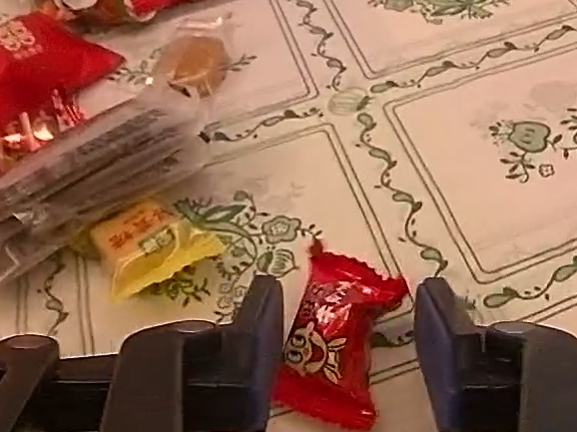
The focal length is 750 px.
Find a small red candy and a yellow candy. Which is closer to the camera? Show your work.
Small red candy: pixel (333, 349), depth ~ 15.9 cm
Yellow candy: pixel (148, 240), depth ~ 18.9 cm
Comparison: 15.9 < 18.9
Answer: small red candy
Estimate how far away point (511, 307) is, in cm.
17.7
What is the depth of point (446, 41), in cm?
25.7
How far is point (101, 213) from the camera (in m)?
0.20
